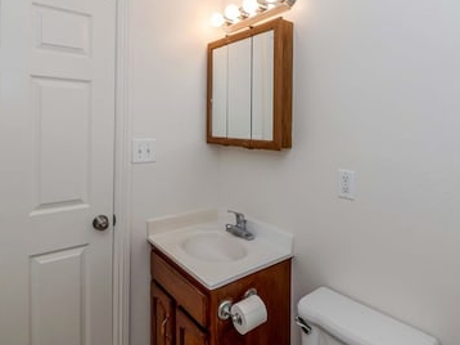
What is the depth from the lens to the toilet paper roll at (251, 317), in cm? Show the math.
Edges: (232, 323), (265, 304)
Actual size across the view ≈ 13.9 cm
Apparent size = √((265 - 232)² + (323 - 304)²) = 38 px
Focal length ≈ 320 px
Distance from the camera = focal length · actual size / apparent size = 320 · 13.9 / 38 = 117.1 cm
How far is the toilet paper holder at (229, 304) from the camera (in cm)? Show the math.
Edges: (219, 318), (253, 288)
Actual size across the view ≈ 17.0 cm
Apparent size = √((253 - 219)² + (318 - 288)²) = 45 px
Distance from the camera = focal length · actual size / apparent size = 320 · 17.0 / 45 = 120.9 cm
